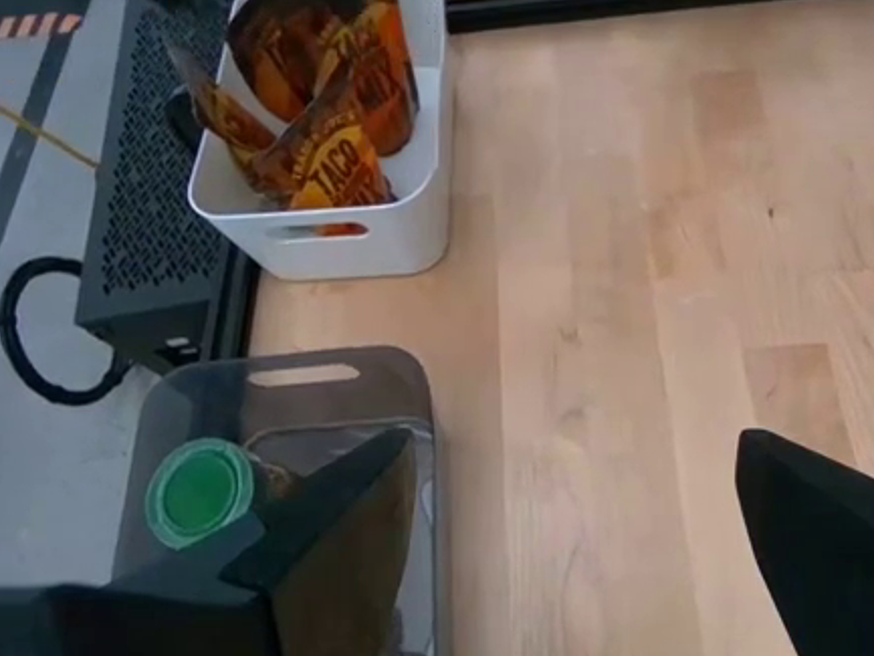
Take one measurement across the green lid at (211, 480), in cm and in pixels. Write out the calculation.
Physical span ≈ 4.7 cm
Edges: (145, 522), (251, 456)
Apparent span = √((251 - 145)² + (522 - 456)²) = 125 px
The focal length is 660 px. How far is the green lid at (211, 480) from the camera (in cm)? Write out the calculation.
Distance = focal length × physical span / apparent span = 660 × 4.7 / 125 = 24.8 cm
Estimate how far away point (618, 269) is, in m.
0.407
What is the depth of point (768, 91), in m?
0.453
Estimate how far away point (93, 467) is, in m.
1.276
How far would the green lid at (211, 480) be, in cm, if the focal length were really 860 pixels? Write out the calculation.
Distance = focal length × physical span / apparent span = 860 × 4.7 / 125 = 32.3 cm
